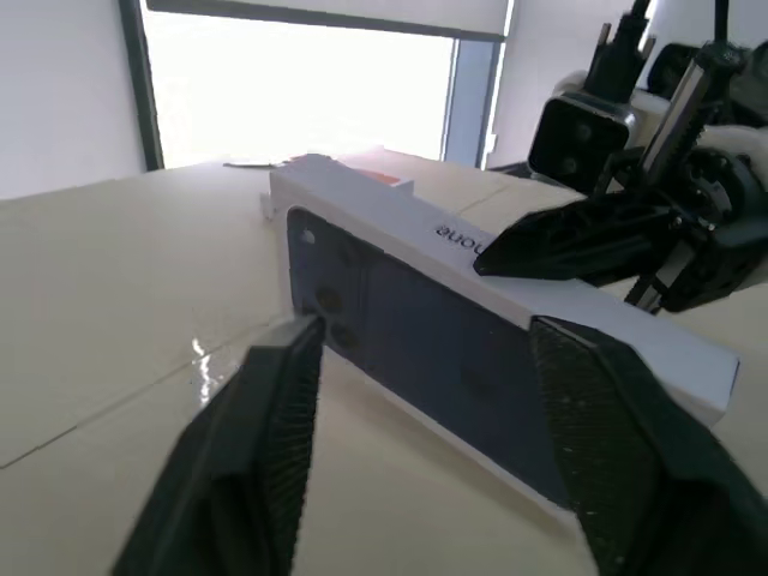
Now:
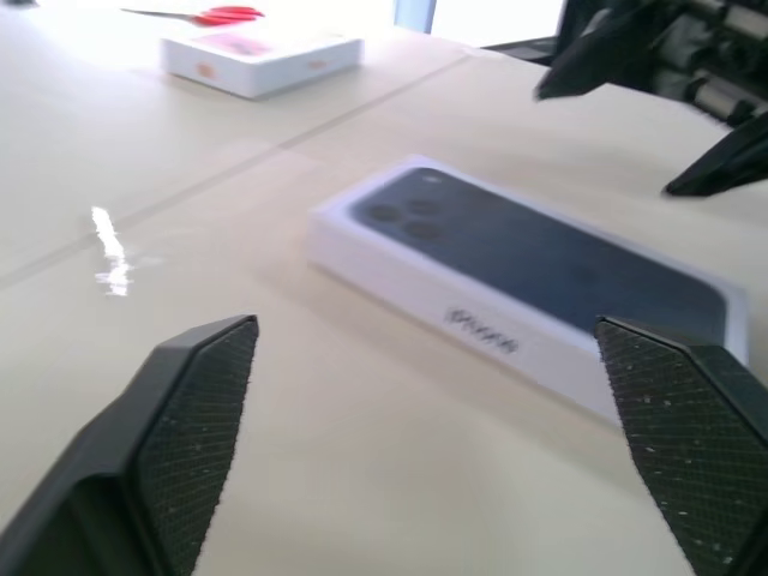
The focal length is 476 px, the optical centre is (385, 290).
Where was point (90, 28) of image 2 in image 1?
[210, 180]
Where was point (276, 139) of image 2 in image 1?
hidden
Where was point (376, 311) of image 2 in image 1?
hidden
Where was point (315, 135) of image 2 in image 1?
hidden
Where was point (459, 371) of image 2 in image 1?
hidden
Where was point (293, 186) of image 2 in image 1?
hidden
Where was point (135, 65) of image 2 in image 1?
[242, 209]
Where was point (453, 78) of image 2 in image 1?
[489, 207]
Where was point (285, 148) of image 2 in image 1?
hidden
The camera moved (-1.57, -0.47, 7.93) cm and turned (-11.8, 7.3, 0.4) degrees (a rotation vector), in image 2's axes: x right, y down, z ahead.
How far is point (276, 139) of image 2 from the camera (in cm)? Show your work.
Same point in image 1: hidden, so can't triangulate
Depth by eye ~ 30.0 cm
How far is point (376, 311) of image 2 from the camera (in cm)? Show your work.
Same point in image 1: hidden, so can't triangulate
Depth by eye ~ 19.0 cm
